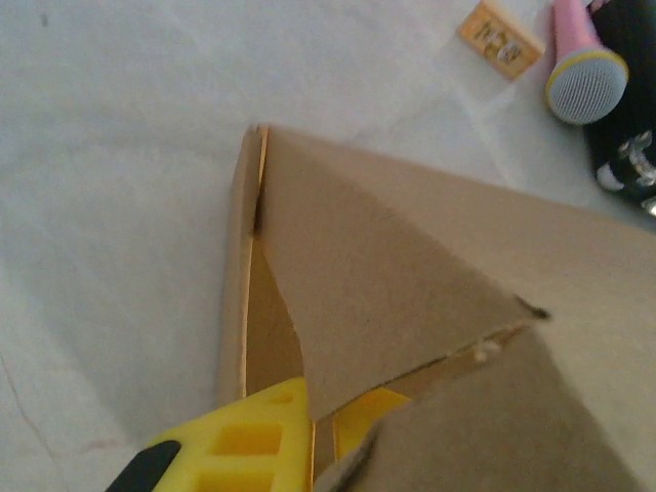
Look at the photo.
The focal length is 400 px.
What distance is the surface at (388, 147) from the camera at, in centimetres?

23.6 cm

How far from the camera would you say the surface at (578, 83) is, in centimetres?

28.9 cm

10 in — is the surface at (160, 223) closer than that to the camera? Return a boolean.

True

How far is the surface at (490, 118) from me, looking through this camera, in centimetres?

28.7 cm

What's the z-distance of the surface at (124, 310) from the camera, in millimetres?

150 mm

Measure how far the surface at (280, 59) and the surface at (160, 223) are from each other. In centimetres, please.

12.1 cm

